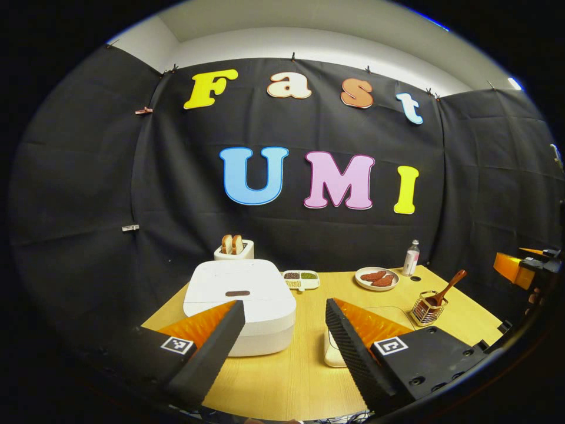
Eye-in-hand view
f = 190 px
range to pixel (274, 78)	30.6 in
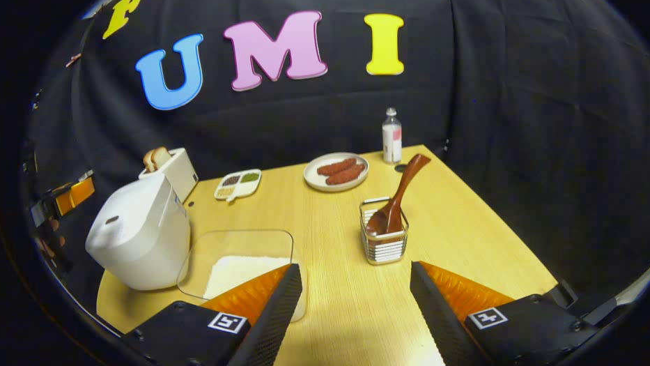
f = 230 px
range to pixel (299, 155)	35.6 in
